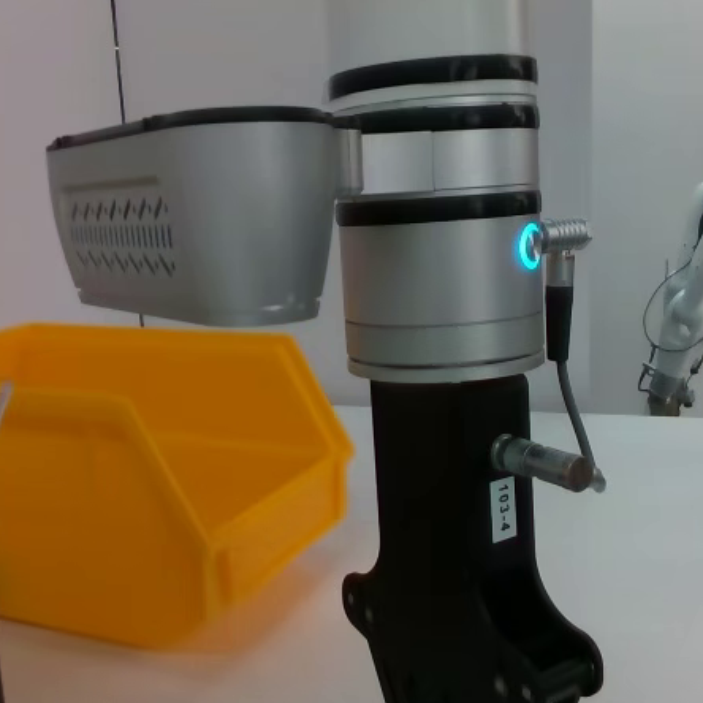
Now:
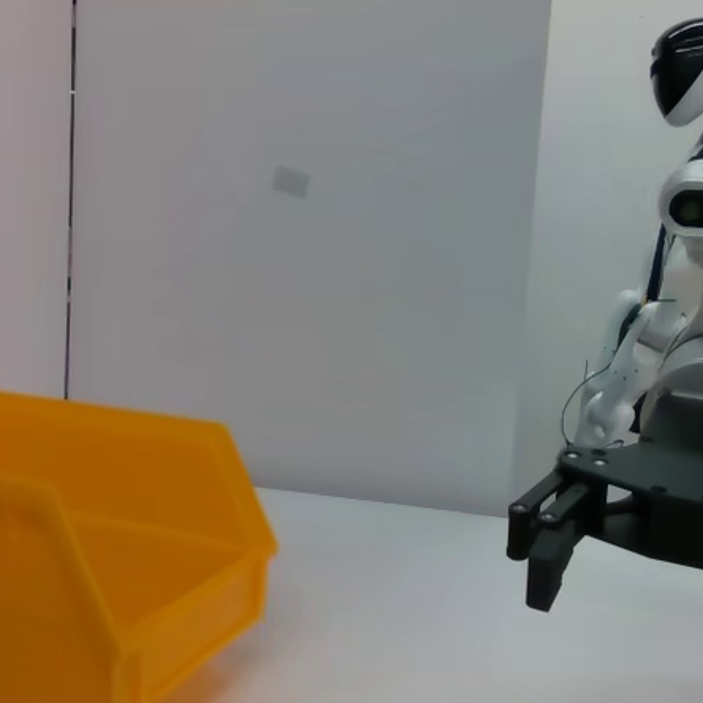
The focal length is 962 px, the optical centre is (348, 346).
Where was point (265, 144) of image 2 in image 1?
[310, 61]
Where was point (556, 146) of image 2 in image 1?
[618, 39]
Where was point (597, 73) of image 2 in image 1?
out of view
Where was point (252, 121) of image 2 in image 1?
[295, 38]
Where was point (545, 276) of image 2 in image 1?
[616, 177]
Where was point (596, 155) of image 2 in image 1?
[661, 44]
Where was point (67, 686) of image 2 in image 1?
[164, 588]
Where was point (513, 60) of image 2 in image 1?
out of view
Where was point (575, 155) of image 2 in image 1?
[639, 47]
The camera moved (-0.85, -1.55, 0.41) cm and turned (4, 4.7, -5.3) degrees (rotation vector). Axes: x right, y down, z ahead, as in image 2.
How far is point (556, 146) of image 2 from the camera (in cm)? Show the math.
Match in image 1: (618, 39)
Lens distortion: small
Corrected for the turn = (618, 39) rotated by (-4, -4.7, 5.3) degrees = (553, 138)
Shift in y = 138 - 146 = -8 px, too small to triangulate
Estimated depth ≈ 227.3 cm
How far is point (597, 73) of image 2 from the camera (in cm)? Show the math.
Match in image 1: out of view, so can't triangulate
Estimated depth ≈ 224.6 cm
